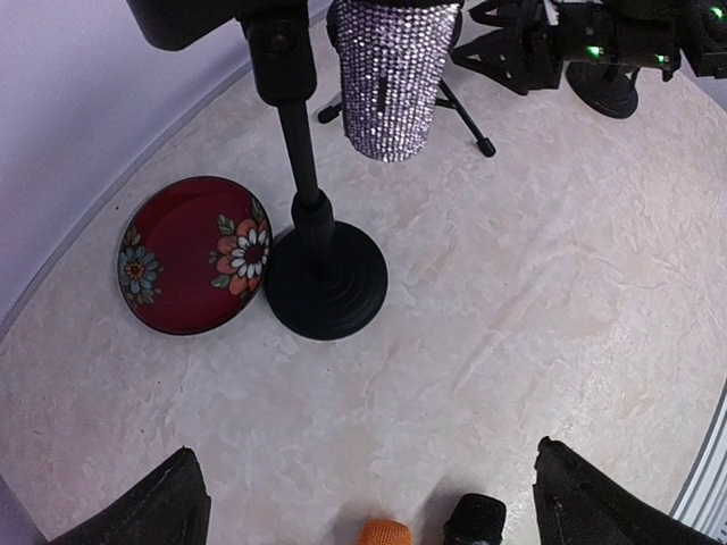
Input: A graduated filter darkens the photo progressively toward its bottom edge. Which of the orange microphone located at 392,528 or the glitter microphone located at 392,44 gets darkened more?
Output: the orange microphone
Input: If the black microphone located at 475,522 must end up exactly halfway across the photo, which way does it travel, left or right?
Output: left
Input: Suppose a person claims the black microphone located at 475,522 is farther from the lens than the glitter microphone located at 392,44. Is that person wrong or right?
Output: right
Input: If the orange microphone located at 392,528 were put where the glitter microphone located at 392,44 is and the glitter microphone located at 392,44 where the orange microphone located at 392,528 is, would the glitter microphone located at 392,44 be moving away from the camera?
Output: yes
